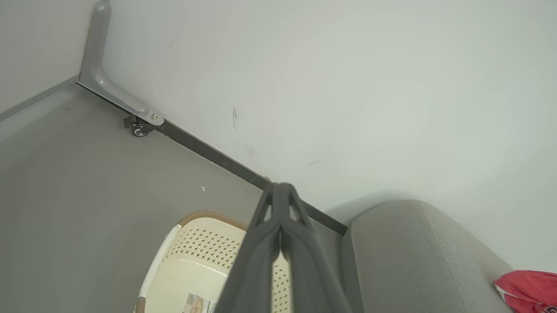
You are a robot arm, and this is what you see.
Measure the straight-line distance from the spot at (71, 253) to the seat near (411, 271).

The actual distance between the spot at (71, 253) and the seat near (411, 271) is close to 65.1 centimeters.

Tell me whether the spot at (357, 250) is closer to the camera than the basket near (190, 275). Write 1 for yes and 0 for no.

0

Give me the depth of the seat near (411, 271).

Along the camera's viewing axis, the seat near (411, 271) is 52.0 centimeters out.

How much farther from the camera is the spot at (141, 186) than the spot at (182, 302)?

Subtracting the depth of the spot at (182, 302) from that of the spot at (141, 186) gives 8.7 centimeters.

i need the depth for the spot at (71, 253)

The z-distance from the camera to the spot at (71, 253) is 38.0 centimeters.

Of the spot at (343, 24) and the spot at (227, 138), which has the smaller depth?

Of the two, the spot at (343, 24) and the spot at (227, 138), the one nearest the camera is the spot at (343, 24).

Give the depth of the spot at (109, 53) relative to the camera.

Measured from the camera, the spot at (109, 53) is 53.9 centimeters away.

Determine the distance from the basket near (190, 275) to the spot at (182, 302).

Straight-line distance, the basket near (190, 275) to the spot at (182, 302): 4.8 centimeters.

